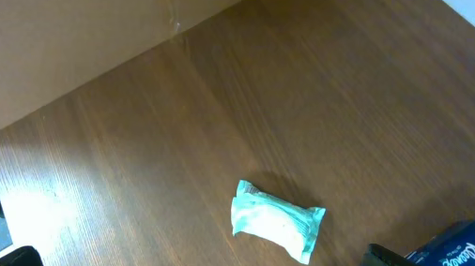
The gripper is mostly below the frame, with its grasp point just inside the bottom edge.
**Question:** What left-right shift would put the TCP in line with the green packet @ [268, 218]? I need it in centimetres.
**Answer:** 7.3 centimetres right

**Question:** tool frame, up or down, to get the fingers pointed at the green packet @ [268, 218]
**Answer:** down

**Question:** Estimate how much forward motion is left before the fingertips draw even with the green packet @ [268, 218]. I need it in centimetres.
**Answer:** 24.3 centimetres

